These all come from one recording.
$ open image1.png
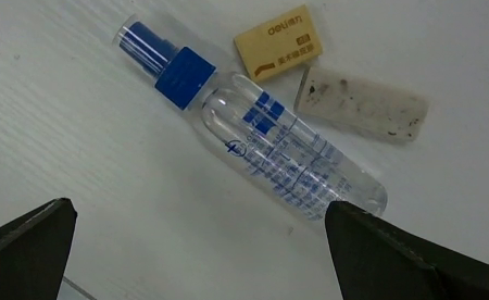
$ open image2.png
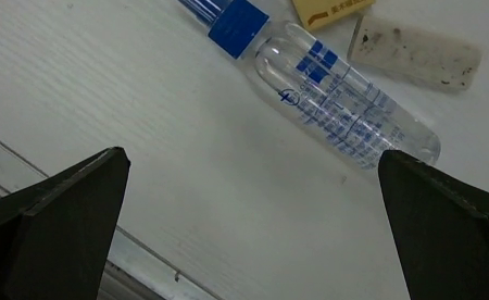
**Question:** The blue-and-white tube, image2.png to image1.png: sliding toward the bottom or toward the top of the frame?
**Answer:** Toward the bottom

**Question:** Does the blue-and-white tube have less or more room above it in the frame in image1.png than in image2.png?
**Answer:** More

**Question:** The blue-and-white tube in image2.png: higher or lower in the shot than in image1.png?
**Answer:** Higher

